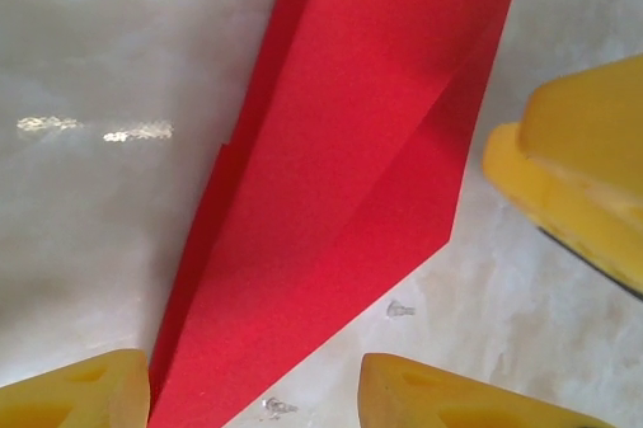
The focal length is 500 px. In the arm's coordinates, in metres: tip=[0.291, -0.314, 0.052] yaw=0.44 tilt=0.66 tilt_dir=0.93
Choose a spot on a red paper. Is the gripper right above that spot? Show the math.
Red paper: at (328, 118)
Where the gripper would land: (176, 315)
Offset right in the image ≈ 0.041 m
Offset up in the image ≈ 0.047 m
Image right, in the arm's axes = (cos(yaw), sin(yaw)) = (cos(0.44), sin(0.44)) = (0.905, 0.426)
Image up, in the arm's axes = (-sin(yaw), cos(yaw)) = (-0.426, 0.905)
Move = offset right × image right + offset up × image up = 0.041 × (0.905, 0.426) + 0.047 × (-0.426, 0.905) = (0.017, 0.060) m
Goal = tip + move = (0.291, -0.314) + (0.017, 0.060) = (0.308, -0.254) m
Distance to move = √(0.017² + 0.060²) = 0.062 m
Lined up (within 0.02 m)? 0.062 ≥ 0.02, so no
